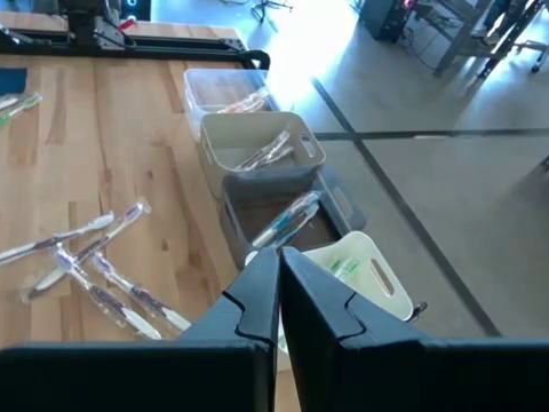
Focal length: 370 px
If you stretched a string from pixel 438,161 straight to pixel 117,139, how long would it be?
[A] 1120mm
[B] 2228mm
[B]
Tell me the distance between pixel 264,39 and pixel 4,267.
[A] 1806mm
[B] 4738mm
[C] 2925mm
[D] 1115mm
[C]
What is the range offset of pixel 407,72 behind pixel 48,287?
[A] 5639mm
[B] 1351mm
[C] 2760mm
[C]
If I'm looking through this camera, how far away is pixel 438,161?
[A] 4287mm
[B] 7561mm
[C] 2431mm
[C]
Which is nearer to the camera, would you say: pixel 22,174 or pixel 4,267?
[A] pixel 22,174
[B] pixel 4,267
[B]
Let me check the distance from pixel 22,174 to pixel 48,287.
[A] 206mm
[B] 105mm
[A]
